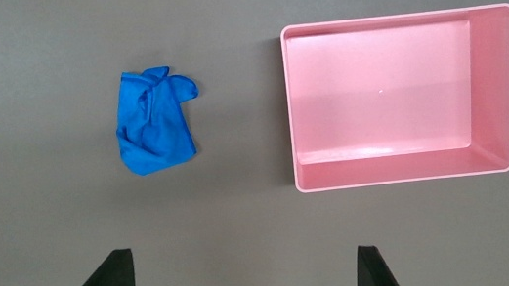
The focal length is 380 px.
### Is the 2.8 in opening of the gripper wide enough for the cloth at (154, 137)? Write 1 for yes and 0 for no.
0

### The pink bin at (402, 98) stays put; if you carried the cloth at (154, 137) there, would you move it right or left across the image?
right

